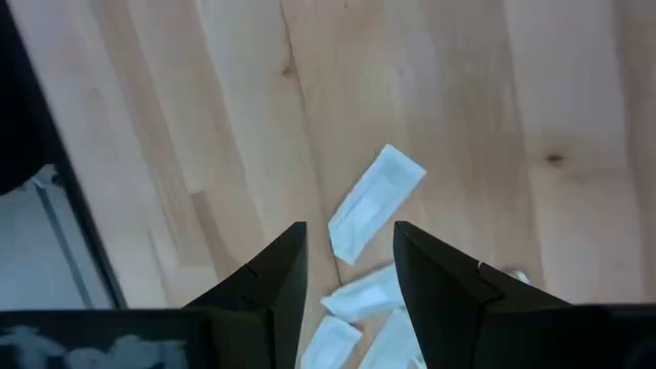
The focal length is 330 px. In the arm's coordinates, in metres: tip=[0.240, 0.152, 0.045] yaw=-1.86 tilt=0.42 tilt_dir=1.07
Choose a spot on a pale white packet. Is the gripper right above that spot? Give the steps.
Pale white packet: pixel (335, 337)
Spot straight below the gripper: (394, 197)
Offset right in the image ~ -0.027 m
Offset up in the image ~ -0.086 m
Image right, in the arm's axes = (cos(yaw), sin(yaw)) = (cos(-1.86), sin(-1.86)) = (-0.285, -0.958)
Image up, in the arm's axes = (-sin(yaw), cos(yaw)) = (0.958, -0.285)
Move = offset right * image right + offset up * image up = -0.027 * (-0.285, -0.958) + (-0.086) * (0.958, -0.285) = (-0.075, 0.050) m
New position = tip + move = (0.240, 0.152) + (-0.075, 0.050) = (0.165, 0.202) m
Distance to move = sqrt((-0.075)**2 + 0.050**2) = 0.090 m
Lined up (within 0.02 m)? 0.090 >= 0.02, so no
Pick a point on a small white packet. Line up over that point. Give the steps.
Small white packet: pixel (385, 185)
Spot straight below the gripper: (394, 197)
Offset right in the image ~ -0.005 m
Offset up in the image ~ 0.005 m
Image right, in the arm's axes = (cos(yaw), sin(yaw)) = (cos(-1.86), sin(-1.86)) = (-0.285, -0.958)
Image up, in the arm's axes = (-sin(yaw), cos(yaw)) = (0.958, -0.285)
Move = offset right * image right + offset up * image up = -0.005 * (-0.285, -0.958) + 0.005 * (0.958, -0.285) = (0.006, 0.003) m
New position = tip + move = (0.240, 0.152) + (0.006, 0.003) = (0.246, 0.155) m
Distance to move = sqrt(0.006**2 + 0.003**2) = 0.007 m
Lined up to begin with (within 0.02 m)? 0.007 < 0.02, so yes
